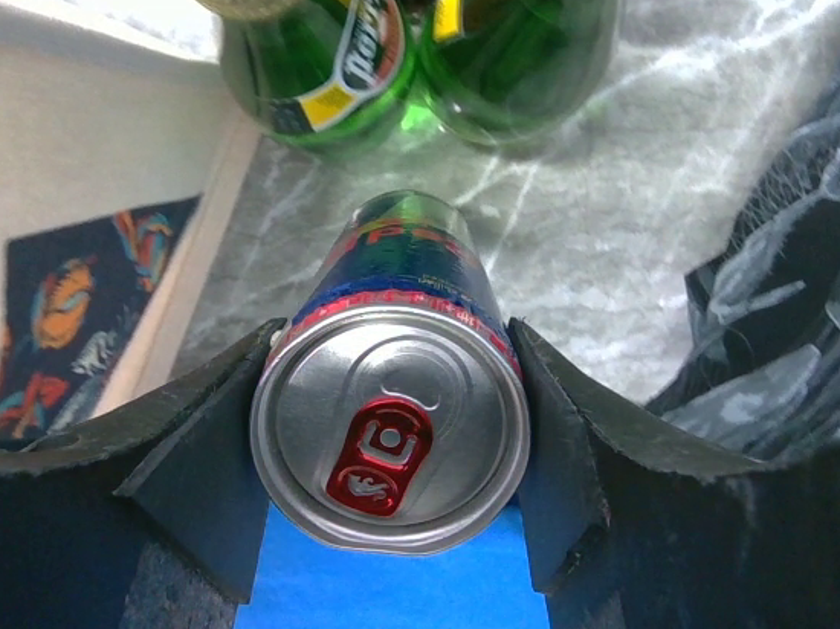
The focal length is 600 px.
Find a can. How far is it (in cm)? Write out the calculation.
Position in the image: (391, 409)
Edge pixels: (293, 319), (526, 457)
Size in the image = √((526 − 293)² + (457 − 319)²) = 271 px
True size ≈ 5.0 cm
Distance from the camera = focal length × true size / size in the image = 600 × 5.0 / 271 = 11.1 cm
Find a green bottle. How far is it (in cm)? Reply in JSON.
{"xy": [316, 49], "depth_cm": 15.0}
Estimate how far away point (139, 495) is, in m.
0.070
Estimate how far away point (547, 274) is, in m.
0.298
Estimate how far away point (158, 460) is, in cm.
7.5
